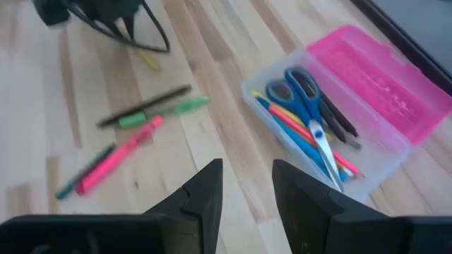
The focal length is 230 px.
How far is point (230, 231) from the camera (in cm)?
26.9
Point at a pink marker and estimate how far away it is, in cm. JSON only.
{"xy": [90, 180], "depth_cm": 27.7}
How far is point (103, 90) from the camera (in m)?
0.35
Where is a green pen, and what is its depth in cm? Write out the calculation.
Location: (131, 121)
Opposite edges: (118, 124), (209, 100)
Size in the image = sqrt((209 - 118)^2 + (124 - 100)^2) = 94 px
Actual size ≈ 13.4 cm
Depth = focal length * actual size / size in the image = 230 * 13.4 / 94 = 32.8 cm
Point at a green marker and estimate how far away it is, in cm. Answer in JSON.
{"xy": [66, 190], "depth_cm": 27.4}
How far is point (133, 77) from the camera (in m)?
0.37
